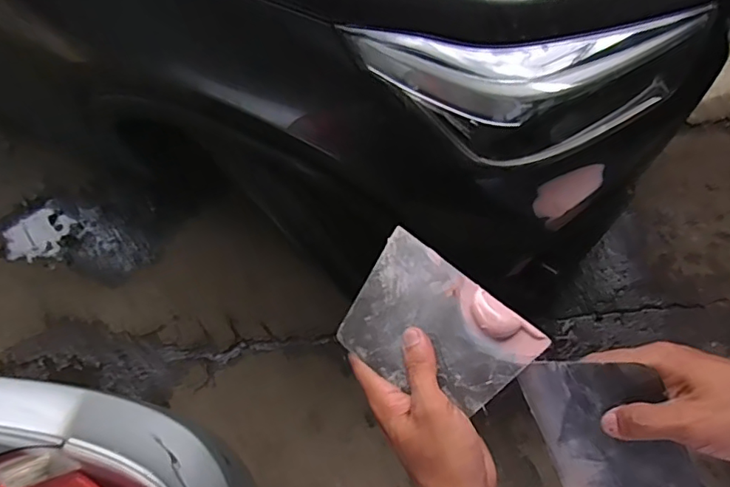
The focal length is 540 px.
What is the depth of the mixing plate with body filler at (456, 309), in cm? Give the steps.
Edge pixels: (370, 272), (513, 379)
Actual size ≈ 13.5 cm
Apparent size = √((513 − 370)² + (379 − 272)²) = 179 px
Distance from the camera = focal length × actual size / apparent size = 540 × 13.5 / 179 = 40.7 cm
